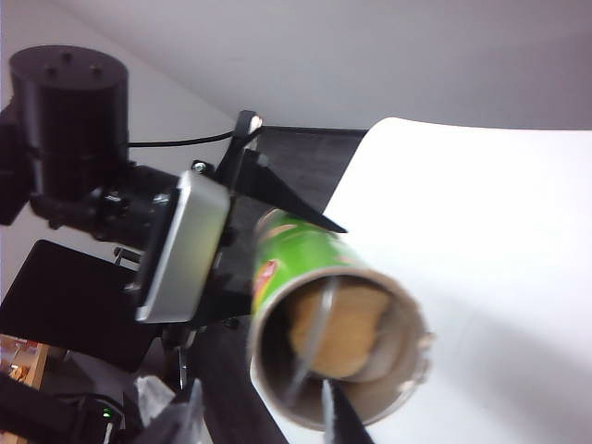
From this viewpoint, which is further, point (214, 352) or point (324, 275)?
point (214, 352)

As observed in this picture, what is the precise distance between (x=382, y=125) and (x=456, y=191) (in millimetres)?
232

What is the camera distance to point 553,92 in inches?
37.39

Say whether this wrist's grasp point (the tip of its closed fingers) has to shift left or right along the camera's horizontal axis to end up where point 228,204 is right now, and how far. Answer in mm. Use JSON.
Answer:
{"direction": "left", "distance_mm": 28}

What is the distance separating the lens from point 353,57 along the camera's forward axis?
1.249 metres

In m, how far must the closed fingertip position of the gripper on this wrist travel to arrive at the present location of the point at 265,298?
0.081

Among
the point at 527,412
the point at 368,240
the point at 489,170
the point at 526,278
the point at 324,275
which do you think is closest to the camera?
the point at 324,275

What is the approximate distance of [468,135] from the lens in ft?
1.680

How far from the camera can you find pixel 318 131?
2114mm

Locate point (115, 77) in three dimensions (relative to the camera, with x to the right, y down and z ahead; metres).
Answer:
(-0.113, -0.087, 0.256)

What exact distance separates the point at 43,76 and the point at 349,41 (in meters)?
1.066

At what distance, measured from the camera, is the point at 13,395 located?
469mm

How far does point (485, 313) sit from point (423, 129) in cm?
29.1

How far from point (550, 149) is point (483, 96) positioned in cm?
77.8

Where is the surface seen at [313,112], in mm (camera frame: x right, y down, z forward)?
(53, -488, 1894)

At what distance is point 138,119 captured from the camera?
2490 mm

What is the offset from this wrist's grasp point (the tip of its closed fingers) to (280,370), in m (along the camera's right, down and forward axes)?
(0.000, 0.028, 0.087)

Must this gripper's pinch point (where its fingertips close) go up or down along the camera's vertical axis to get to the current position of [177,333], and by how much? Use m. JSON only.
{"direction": "down", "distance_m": 0.042}

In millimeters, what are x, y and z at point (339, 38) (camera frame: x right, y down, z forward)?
(108, -510, 1182)

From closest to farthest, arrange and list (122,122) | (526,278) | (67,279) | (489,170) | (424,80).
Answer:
1. (122,122)
2. (526,278)
3. (489,170)
4. (424,80)
5. (67,279)

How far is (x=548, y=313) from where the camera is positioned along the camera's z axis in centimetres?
34.6

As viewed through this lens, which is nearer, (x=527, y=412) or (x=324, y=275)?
(x=324, y=275)

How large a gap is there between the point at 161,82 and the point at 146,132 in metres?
0.307

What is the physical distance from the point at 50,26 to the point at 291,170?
1.425 metres

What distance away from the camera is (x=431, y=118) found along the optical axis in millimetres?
1380

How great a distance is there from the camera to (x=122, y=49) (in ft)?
7.789

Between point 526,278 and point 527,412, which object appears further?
point 526,278
